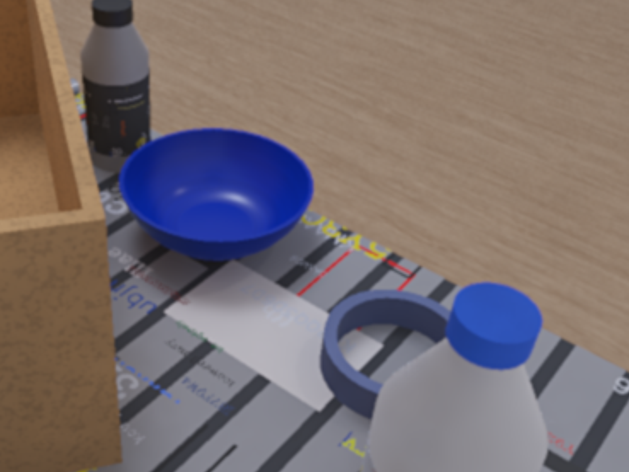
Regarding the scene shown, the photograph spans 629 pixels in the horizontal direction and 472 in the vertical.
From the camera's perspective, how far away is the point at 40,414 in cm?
41.3

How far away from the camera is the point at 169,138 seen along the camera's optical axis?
2.084ft

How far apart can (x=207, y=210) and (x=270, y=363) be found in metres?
0.155

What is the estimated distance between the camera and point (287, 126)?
7.866 ft

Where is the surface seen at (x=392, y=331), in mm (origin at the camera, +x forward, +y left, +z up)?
(562, -51, -62)

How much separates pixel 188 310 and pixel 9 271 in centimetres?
21.1

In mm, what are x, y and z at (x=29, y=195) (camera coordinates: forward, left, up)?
(629, 215, 31)

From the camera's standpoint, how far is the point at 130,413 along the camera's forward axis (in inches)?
19.10

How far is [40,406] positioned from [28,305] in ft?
0.225

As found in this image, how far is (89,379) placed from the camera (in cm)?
40.9

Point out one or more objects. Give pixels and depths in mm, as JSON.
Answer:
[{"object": "bottle", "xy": [115, 84], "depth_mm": 619}, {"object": "bowl", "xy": [215, 191], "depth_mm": 651}]

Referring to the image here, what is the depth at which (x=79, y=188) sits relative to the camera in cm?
36.7

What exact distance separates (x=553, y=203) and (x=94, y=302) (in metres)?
1.983

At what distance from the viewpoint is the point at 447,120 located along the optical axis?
250.8 centimetres

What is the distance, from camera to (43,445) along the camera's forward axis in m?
0.428
